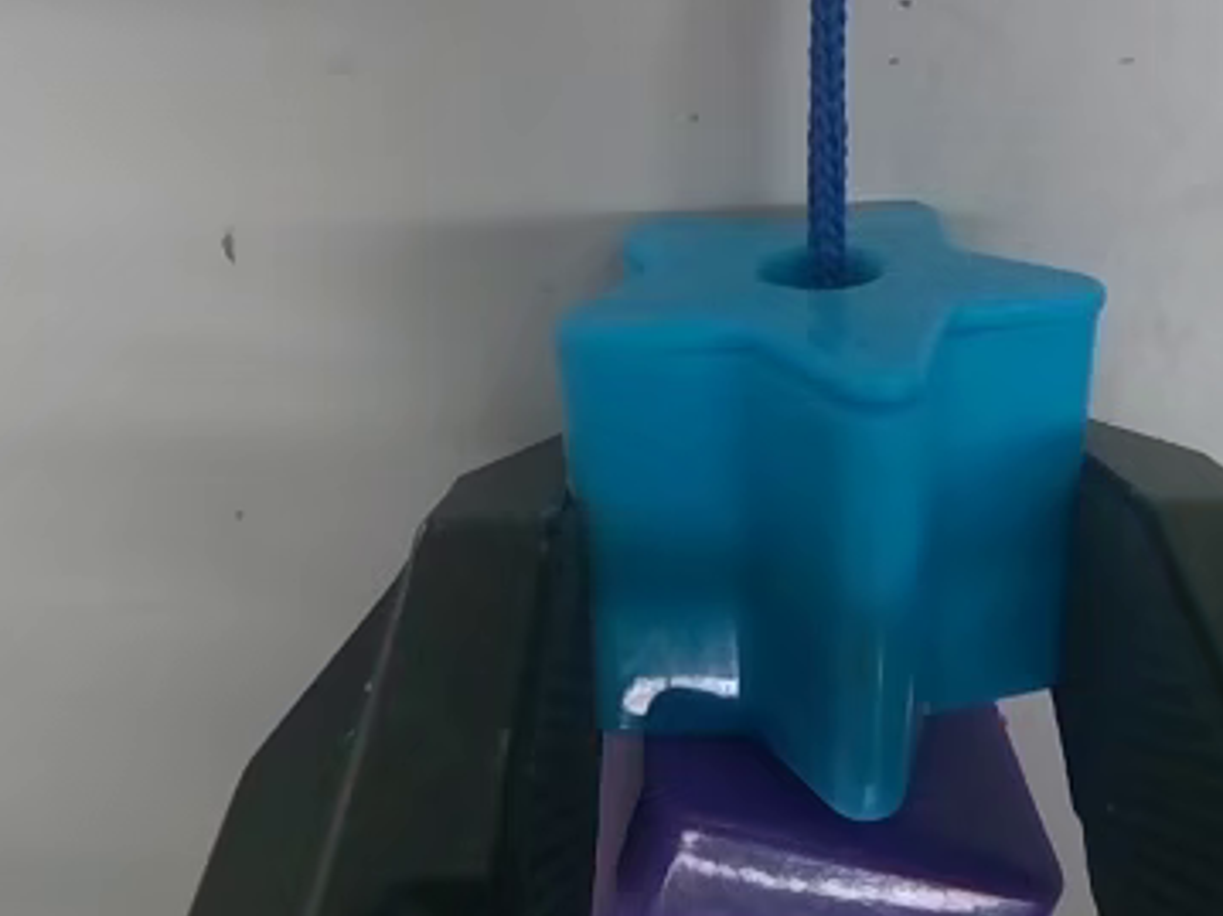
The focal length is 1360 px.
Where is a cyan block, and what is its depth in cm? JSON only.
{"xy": [822, 481], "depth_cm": 7.5}
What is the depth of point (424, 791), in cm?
6.2
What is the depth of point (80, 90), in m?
0.094
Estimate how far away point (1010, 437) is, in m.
0.081
